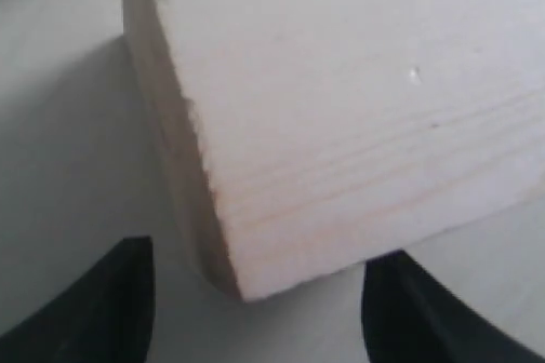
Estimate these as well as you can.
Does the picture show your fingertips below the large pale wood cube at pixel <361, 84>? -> Yes.
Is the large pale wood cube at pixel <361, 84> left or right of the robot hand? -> Right, judging by the image.
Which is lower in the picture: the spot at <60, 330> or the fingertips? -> The spot at <60, 330> is lower in the picture.
